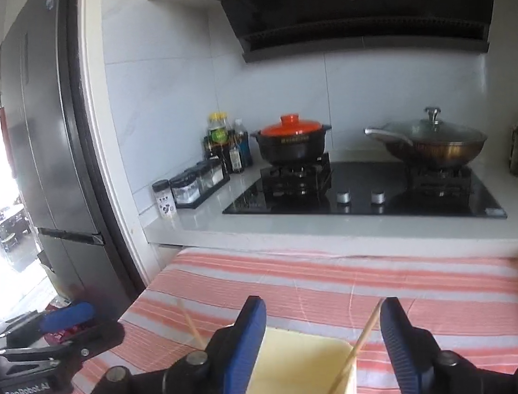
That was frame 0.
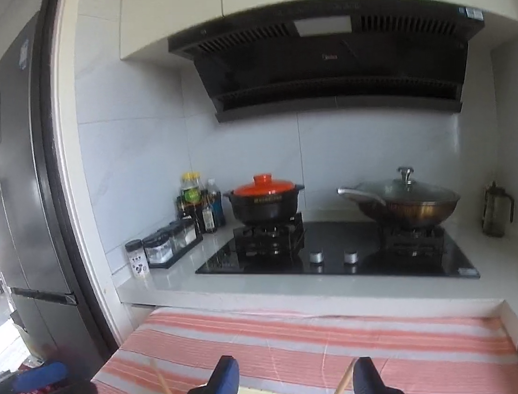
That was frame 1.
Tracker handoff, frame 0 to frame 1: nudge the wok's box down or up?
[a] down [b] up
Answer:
[a]
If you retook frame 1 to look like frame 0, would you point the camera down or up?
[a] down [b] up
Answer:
[a]
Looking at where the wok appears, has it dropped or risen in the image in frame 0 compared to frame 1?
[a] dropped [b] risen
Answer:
[b]
